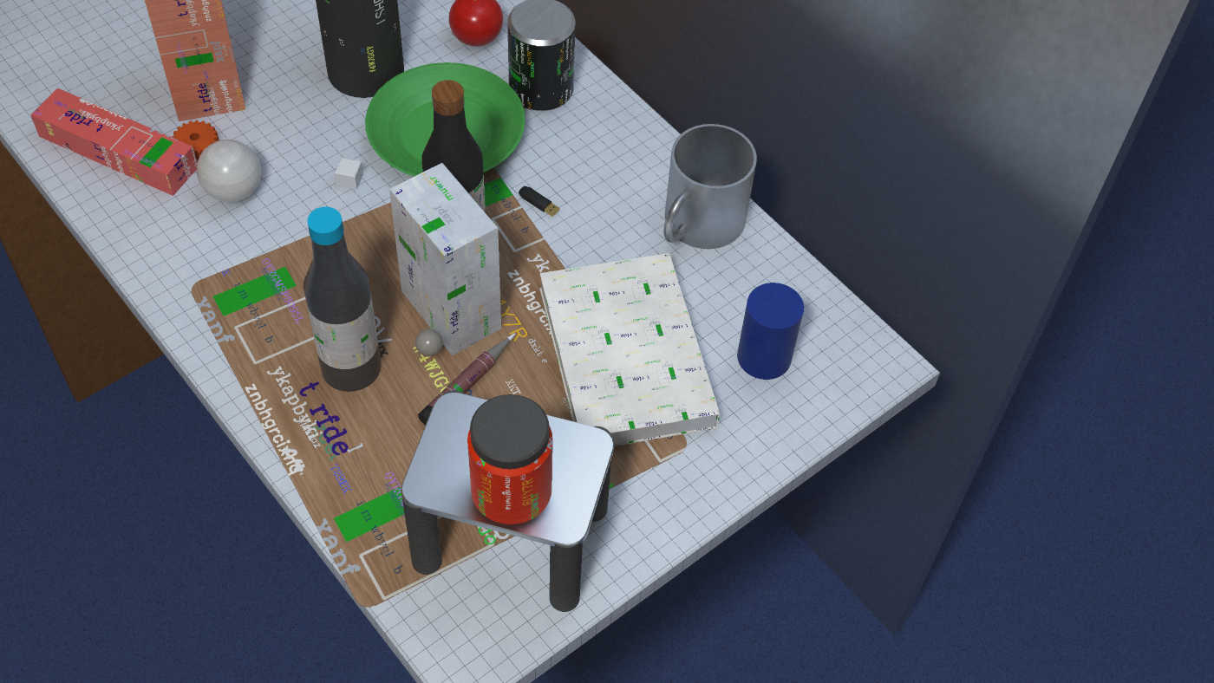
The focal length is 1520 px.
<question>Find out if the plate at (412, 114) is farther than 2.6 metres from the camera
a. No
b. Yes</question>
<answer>a.</answer>
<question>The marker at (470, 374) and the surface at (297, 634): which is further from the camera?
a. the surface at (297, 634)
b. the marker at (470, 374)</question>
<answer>a.</answer>
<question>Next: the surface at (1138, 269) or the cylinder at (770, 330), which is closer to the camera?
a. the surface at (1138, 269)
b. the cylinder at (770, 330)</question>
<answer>b.</answer>
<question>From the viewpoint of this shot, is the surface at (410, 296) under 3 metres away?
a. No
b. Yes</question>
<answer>b.</answer>
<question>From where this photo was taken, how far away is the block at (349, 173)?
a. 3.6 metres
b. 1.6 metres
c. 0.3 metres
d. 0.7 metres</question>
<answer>b.</answer>
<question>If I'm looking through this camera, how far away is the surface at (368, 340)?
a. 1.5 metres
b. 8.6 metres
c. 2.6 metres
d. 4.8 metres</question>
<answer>a.</answer>
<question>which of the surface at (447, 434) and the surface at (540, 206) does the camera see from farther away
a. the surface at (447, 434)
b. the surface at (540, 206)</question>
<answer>b.</answer>
